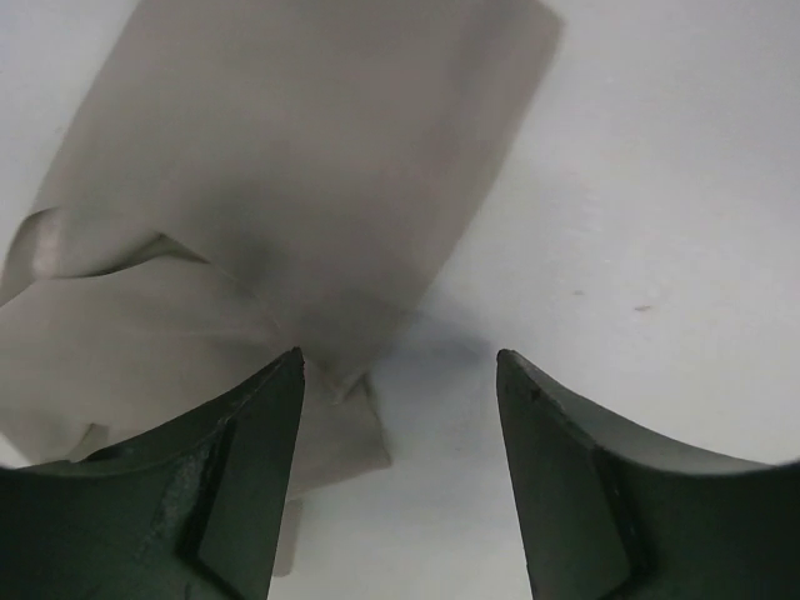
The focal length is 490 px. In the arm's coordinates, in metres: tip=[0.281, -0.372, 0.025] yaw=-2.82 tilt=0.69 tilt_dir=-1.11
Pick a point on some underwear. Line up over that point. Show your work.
Underwear: pixel (288, 163)
Going straight down, the gripper lands at: (402, 350)
Error right in the image ≈ -0.034 m
Error up in the image ≈ 0.060 m
Image right, in the arm's axes = (cos(yaw), sin(yaw)) = (cos(-2.82), sin(-2.82)) = (-0.949, -0.316)
Image up, in the arm's axes = (-sin(yaw), cos(yaw)) = (0.316, -0.949)
Move = error right * image right + error up * image up = -0.034 * (-0.949, -0.316) + 0.060 * (0.316, -0.949) = (0.051, -0.046) m
Target = tip + move = (0.281, -0.372) + (0.051, -0.046) = (0.332, -0.418) m
Distance to move = sqrt(0.051^2 + (-0.046)^2) = 0.069 m
Lined up before moving (within 0.02 m)? 0.069 >= 0.02, so no
